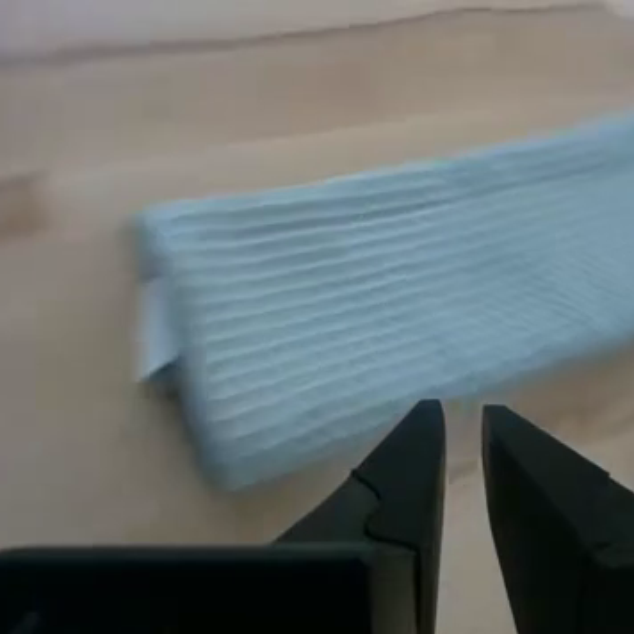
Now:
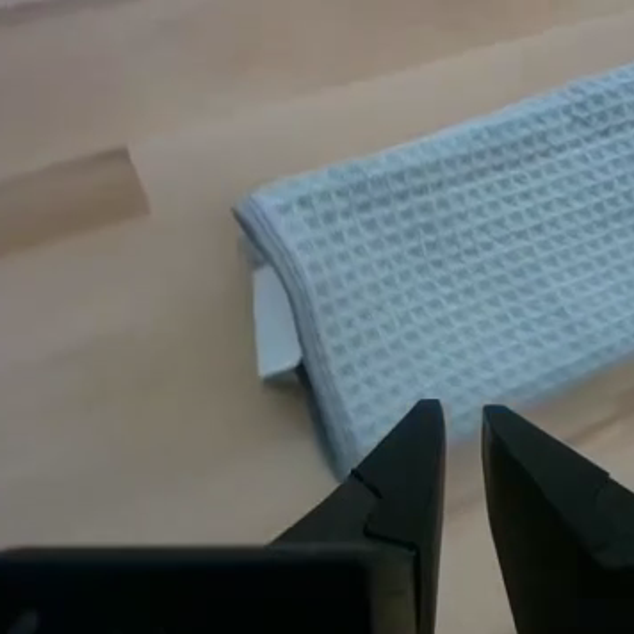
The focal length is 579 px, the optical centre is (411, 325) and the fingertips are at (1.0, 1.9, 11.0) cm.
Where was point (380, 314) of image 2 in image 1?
[258, 326]
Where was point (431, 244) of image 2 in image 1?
[312, 270]
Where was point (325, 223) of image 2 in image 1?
[210, 241]
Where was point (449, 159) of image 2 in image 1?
[334, 200]
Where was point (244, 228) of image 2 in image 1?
[133, 240]
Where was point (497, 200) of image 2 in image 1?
[377, 239]
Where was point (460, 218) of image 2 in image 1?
[341, 250]
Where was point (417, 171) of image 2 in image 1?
[303, 207]
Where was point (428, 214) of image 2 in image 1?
[311, 244]
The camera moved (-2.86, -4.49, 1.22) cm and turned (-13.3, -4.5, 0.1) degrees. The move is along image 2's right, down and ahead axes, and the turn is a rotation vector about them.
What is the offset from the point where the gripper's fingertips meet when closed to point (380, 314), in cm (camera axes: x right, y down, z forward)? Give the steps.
Match in image 1: (258, 326)
Lens distortion: small
With the camera's turn undone = (258, 326) rotated by (13.3, 4.5, -0.1) degrees = (302, 191)
Parallax in y = 191 − 314 = -123 px
Pixels from centre = 191 − 325 = -134 px
Depth = (focal length × move down − pixels from centre × move ahead) ÷ parallax = (579 × (-4.49) − (-134) × 1.22) ÷ (-123) = (-2599.71 − (-163.48)) ÷ (-123) = -2436.23 ÷ (-123) = 19.8 cm
Right of the camera = (x − centre x) × depth ÷ focal length = (380 − 411) × 19.8 ÷ 579 = -1.1 cm
Down from the camera = (y − centre y) × depth ÷ focal length = (314 − 325) × 19.8 ÷ 579 = -0.4 cm
Offset = (right, down, depth) − fingertips = (-1.1, -0.4, 19.8) − (1.0, 1.9, 11.0) = (-2.1, -2.3, 8.8) cm
Would closing now pinch that exact spot? no
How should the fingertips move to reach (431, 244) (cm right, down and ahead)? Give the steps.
Match in image 1: (312, 270)
Lens distortion: small
With the camera's turn undone = (312, 270) rotated by (13.3, 4.5, -0.1) degrees = (354, 130)
Parallax in y = 130 − 244 = -114 px
Pixels from centre = 130 − 325 = -195 px
Depth = (focal length × move down − pixels from centre × move ahead) ÷ parallax = (579 × (-4.49) − (-195) × 1.22) ÷ (-114) = (-2599.71 − (-237.9)) ÷ (-114) = -2361.81 ÷ (-114) = 20.7 cm
Right of the camera = (x − centre x) × depth ÷ focal length = (431 − 411) × 20.7 ÷ 579 = 0.7 cm
Down from the camera = (y − centre y) × depth ÷ focal length = (244 − 325) × 20.7 ÷ 579 = -2.9 cm
Offset = (right, down, depth) − fingertips = (0.7, -2.9, 20.7) − (1.0, 1.9, 11.0) = (-0.3, -4.8, 9.7) cm
Would closing now pinch that exact spot? no
